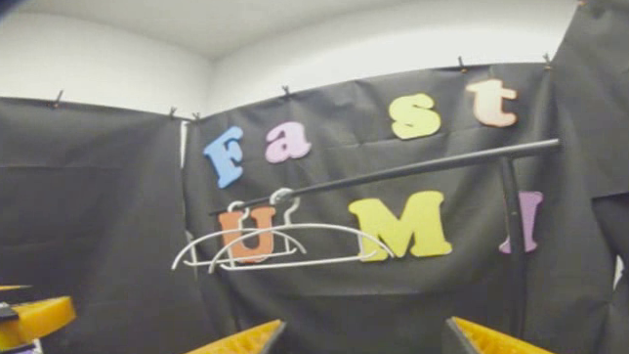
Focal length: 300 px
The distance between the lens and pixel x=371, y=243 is one hundred centimetres.
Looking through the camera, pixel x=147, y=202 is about one hundred eight centimetres away.
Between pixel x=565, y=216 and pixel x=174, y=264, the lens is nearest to pixel x=565, y=216.
